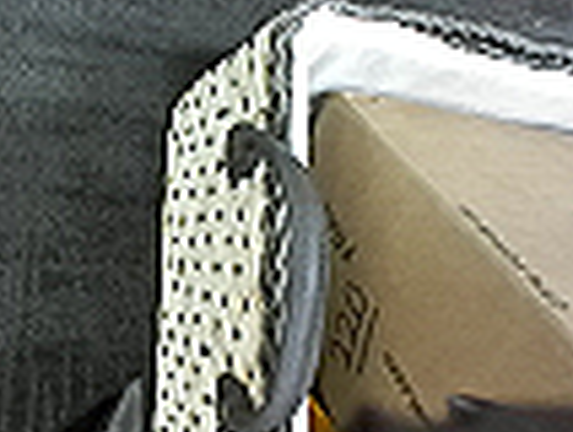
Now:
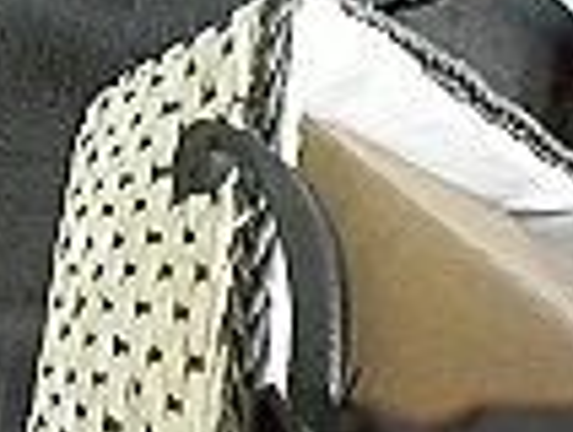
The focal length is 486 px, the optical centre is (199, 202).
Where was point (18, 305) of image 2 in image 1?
hidden
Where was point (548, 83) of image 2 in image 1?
out of view
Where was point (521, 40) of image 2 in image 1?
out of view
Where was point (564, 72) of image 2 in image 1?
out of view
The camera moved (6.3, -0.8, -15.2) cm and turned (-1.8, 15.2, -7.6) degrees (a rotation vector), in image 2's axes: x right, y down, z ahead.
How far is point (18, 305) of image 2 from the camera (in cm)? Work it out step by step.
Match in image 1: hidden, so can't triangulate
Estimated depth ≈ 62.7 cm
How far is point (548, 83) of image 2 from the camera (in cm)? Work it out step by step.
Match in image 1: out of view, so can't triangulate
Estimated depth ≈ 158.7 cm
